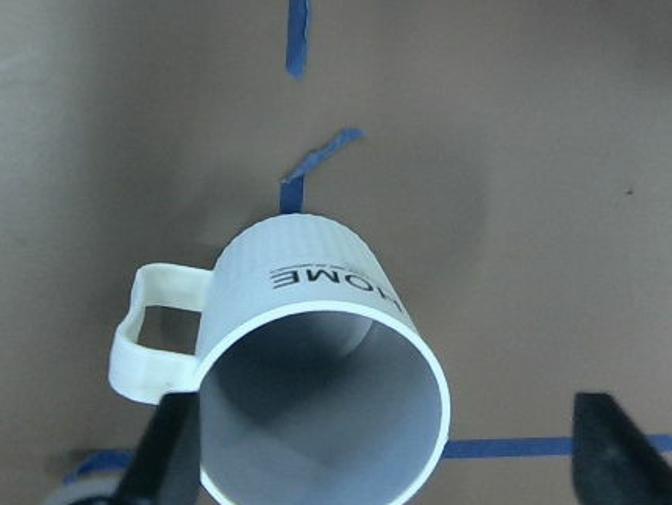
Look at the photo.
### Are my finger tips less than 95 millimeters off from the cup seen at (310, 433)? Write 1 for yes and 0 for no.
0

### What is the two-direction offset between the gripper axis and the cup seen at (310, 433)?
left 19 millimeters and down 61 millimeters

